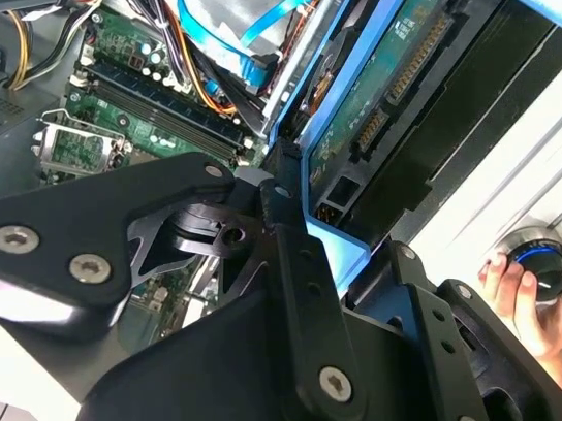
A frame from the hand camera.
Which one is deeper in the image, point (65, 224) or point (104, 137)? point (104, 137)
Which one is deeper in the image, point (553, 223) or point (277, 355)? point (553, 223)
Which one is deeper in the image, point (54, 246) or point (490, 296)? point (490, 296)
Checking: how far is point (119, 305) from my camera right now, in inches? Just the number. 2.6
